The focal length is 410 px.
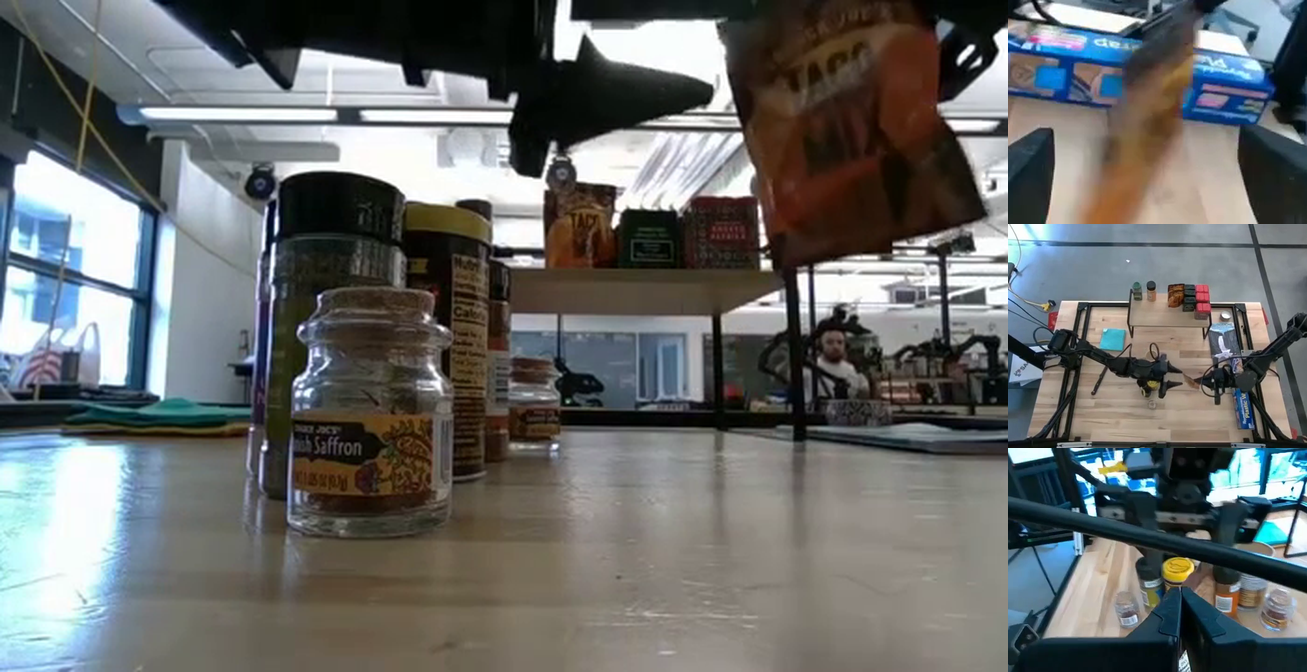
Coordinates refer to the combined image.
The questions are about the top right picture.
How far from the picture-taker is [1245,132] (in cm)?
10.6

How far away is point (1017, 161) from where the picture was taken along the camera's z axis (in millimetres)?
79

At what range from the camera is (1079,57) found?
38.7cm

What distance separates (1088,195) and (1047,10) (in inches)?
12.99

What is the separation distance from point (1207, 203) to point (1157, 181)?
0.148ft

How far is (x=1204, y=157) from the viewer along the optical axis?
41.5cm

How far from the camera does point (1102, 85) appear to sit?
41.0cm

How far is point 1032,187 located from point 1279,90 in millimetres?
477

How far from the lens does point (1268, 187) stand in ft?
0.312

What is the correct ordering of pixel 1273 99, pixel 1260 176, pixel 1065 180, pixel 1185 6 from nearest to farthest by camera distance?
pixel 1260 176 → pixel 1185 6 → pixel 1065 180 → pixel 1273 99

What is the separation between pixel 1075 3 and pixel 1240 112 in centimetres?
221.6

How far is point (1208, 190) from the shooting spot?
38.0 centimetres

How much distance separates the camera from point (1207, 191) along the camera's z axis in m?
0.378

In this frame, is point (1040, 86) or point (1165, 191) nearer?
point (1165, 191)

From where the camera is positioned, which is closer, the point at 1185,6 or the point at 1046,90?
the point at 1185,6

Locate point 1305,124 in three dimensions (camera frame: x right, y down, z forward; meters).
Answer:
(0.167, 0.013, 0.500)

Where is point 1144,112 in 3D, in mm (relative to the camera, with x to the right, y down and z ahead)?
(-4, 0, 130)

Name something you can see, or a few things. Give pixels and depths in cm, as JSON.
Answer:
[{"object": "packet", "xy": [1134, 125], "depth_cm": 13.1}]
